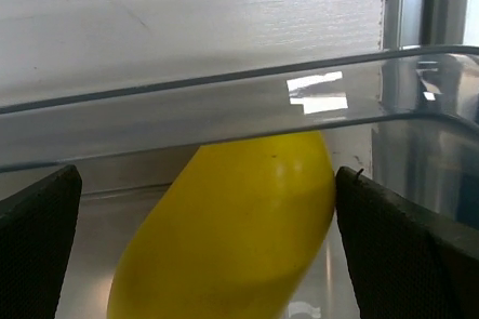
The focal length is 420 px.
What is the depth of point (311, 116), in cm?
15.8
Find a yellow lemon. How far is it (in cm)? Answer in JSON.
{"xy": [224, 263], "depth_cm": 12.9}
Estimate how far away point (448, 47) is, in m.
0.153
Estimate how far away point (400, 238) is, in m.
0.103
